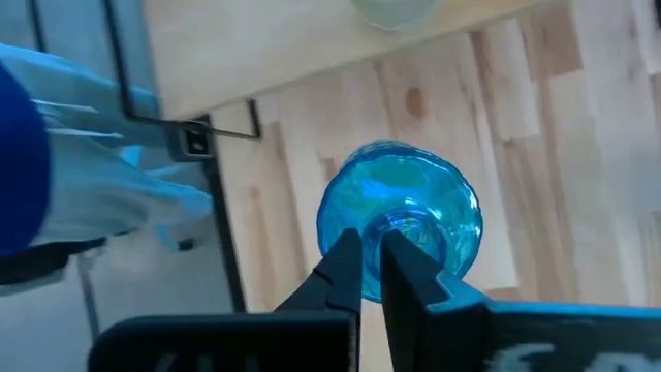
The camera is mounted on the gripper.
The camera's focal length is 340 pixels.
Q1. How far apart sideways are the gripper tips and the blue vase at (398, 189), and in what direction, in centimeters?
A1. right: 1.0 cm

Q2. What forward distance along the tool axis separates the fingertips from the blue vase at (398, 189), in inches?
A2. approx. 0.4 in

